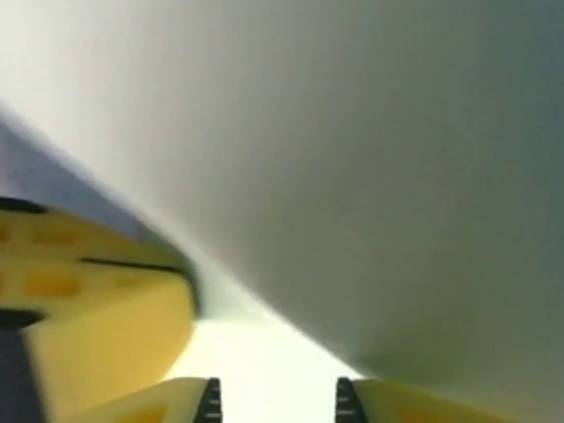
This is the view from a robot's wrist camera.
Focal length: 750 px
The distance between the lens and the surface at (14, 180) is 20.2 centimetres.
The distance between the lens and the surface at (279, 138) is 8.2 centimetres.
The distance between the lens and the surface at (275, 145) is 8.3 centimetres.
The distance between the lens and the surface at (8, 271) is 13.4 centimetres.
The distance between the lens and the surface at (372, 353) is 9.1 centimetres.
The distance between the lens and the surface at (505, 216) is 8.5 centimetres.
